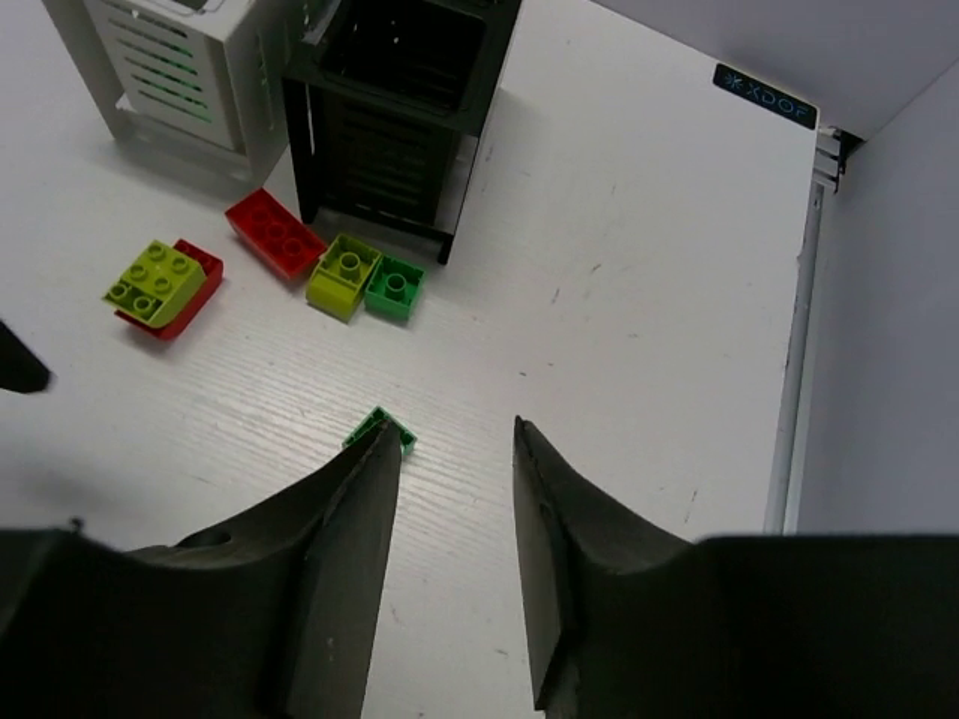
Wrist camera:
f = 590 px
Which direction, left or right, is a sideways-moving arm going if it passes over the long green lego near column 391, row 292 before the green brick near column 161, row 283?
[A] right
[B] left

B

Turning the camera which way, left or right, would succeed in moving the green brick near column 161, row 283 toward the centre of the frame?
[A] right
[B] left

B

